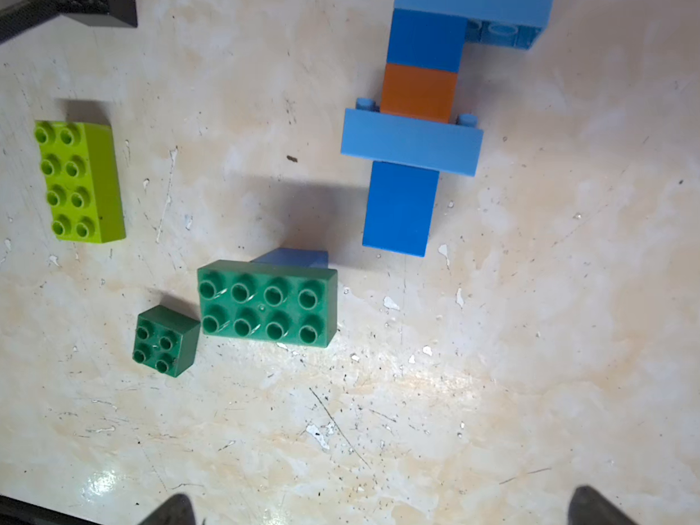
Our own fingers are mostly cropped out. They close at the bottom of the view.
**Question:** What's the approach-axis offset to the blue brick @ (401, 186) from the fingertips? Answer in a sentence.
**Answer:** For the fingertips to be even with the blue brick @ (401, 186), the arm must advance 11.9 centimeters.

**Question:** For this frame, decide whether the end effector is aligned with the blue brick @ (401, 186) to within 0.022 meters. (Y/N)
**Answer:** N

